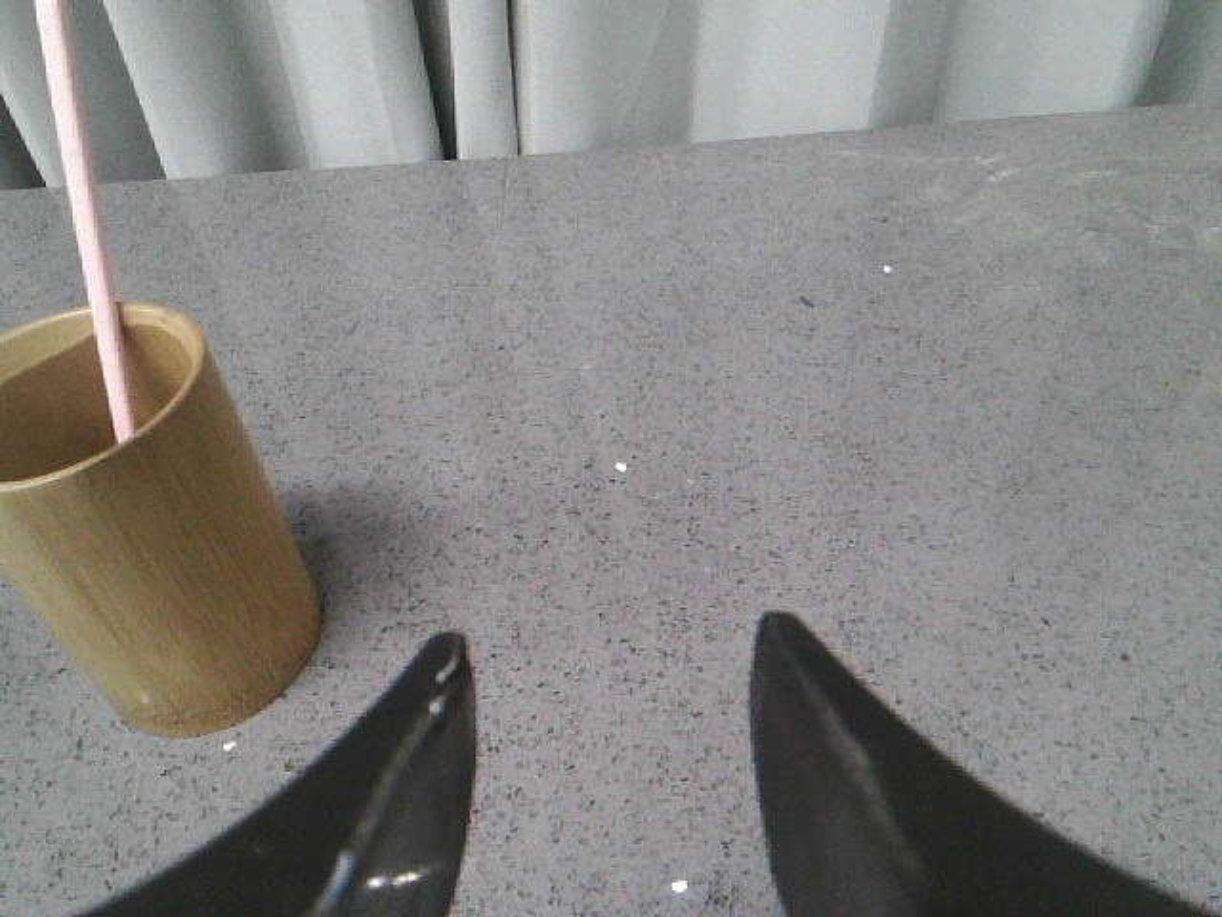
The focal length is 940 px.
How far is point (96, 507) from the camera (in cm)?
25.1
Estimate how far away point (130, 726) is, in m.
0.33
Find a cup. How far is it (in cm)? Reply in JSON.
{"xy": [149, 549], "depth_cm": 26.7}
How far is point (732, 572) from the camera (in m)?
0.37
